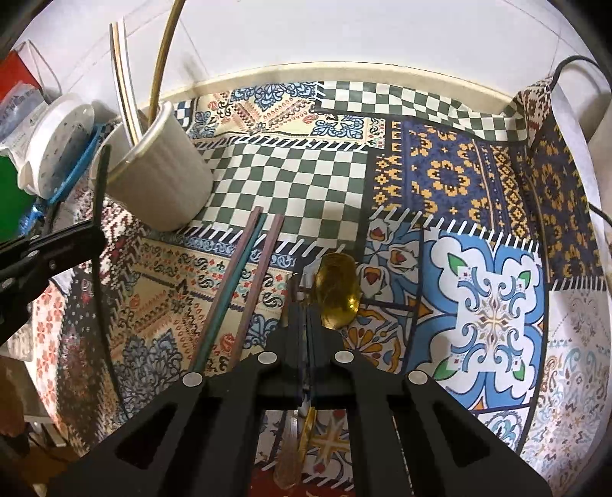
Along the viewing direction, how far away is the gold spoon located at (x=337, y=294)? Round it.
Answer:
It's 14 cm away.
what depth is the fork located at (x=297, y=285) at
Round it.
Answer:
Close to 16 cm.
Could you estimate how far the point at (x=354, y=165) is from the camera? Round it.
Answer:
That's 19 cm.
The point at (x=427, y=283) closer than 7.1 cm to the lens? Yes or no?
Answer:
no
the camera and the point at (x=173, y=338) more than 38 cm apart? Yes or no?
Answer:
no
